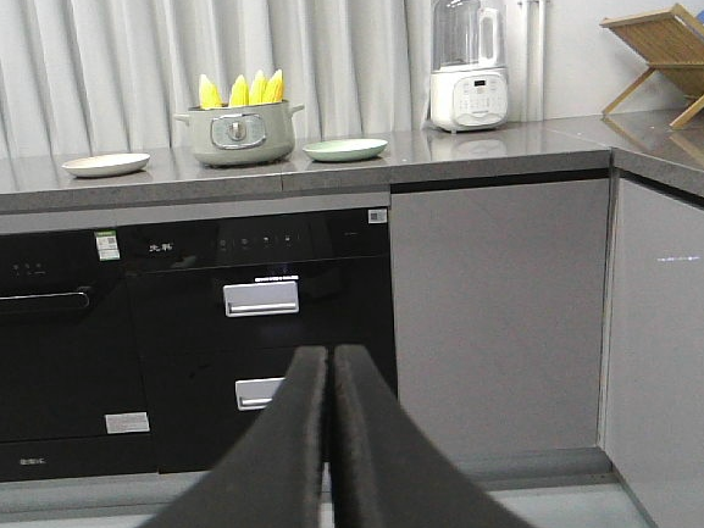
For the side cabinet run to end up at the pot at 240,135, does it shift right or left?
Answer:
left
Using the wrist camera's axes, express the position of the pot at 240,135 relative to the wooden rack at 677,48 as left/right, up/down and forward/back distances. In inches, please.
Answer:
40.9 to the left / 9.6 down / 6.7 back
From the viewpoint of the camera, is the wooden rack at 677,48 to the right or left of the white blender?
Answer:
right
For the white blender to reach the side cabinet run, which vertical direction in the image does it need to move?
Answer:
down
